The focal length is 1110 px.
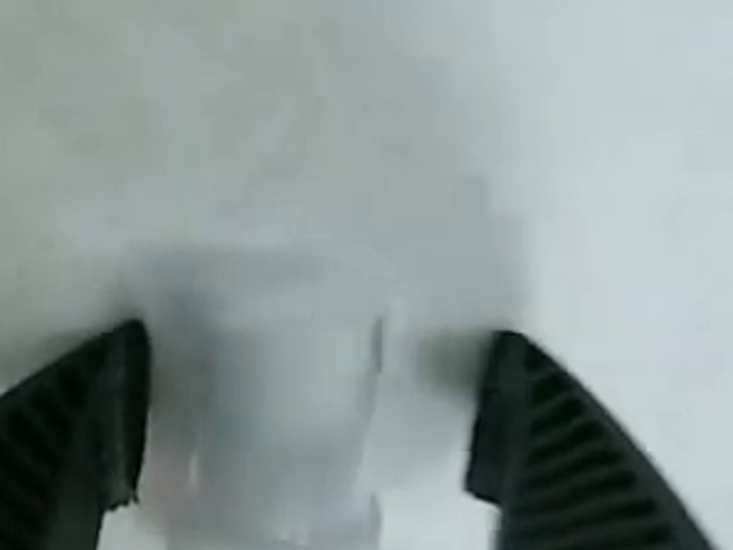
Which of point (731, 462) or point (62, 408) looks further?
point (731, 462)

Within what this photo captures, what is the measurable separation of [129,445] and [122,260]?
0.023 meters

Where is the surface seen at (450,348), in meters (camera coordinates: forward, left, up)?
(0.147, -0.011, -0.010)

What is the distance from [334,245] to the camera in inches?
5.44

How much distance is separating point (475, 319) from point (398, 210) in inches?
0.72

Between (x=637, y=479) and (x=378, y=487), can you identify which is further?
(x=378, y=487)

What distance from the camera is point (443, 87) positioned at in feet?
0.440

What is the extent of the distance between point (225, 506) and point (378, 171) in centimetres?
4.5

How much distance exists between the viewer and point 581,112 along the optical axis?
139mm

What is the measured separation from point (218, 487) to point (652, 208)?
0.211ft

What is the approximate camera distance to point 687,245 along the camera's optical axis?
0.147 m

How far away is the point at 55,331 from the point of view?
13.7 cm

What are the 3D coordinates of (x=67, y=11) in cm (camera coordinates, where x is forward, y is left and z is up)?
(12.4, 3.4, 3.0)

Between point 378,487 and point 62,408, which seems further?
point 378,487

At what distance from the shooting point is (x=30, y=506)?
0.103 m

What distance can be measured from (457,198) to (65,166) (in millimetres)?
48

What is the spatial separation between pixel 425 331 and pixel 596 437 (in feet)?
0.111

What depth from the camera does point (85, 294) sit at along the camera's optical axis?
13.6 cm

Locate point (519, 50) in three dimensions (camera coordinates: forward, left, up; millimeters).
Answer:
(135, -18, 27)

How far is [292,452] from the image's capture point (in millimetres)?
134

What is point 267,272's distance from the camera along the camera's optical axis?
13.8 centimetres
